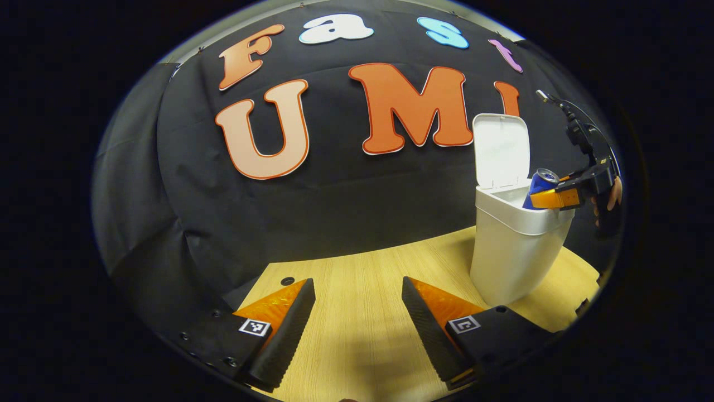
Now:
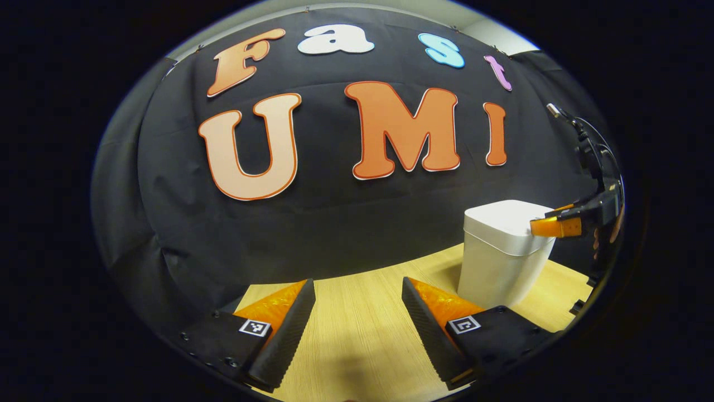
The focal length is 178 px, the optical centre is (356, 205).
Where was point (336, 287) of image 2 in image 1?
[350, 268]
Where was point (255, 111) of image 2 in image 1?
[266, 99]
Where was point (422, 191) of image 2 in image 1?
[435, 166]
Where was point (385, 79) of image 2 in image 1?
[388, 60]
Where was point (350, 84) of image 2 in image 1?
[353, 66]
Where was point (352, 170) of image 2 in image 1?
[362, 146]
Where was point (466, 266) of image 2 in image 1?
[478, 244]
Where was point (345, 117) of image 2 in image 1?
[351, 98]
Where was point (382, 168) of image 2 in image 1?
[392, 143]
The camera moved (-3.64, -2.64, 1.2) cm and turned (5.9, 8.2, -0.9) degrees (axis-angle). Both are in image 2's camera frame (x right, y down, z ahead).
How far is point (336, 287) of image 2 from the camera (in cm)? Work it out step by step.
Match in image 1: (350, 268)
Lens distortion: too large to triangulate
Estimated depth: about 54.7 cm
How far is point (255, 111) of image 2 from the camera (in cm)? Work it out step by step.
Match in image 1: (266, 99)
Lens distortion: too large to triangulate
Estimated depth: about 35.4 cm
